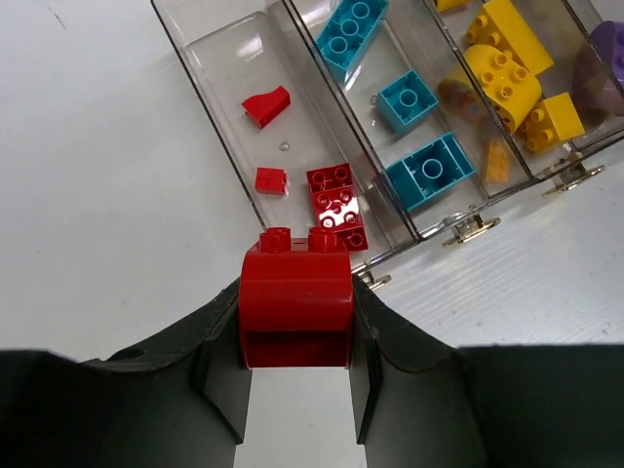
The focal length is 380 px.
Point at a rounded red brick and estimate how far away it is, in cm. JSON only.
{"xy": [294, 303], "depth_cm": 10.9}
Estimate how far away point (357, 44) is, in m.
0.286
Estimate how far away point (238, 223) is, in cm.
28.8
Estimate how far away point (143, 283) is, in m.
0.283
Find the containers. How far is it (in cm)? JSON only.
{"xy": [210, 40], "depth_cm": 30.3}
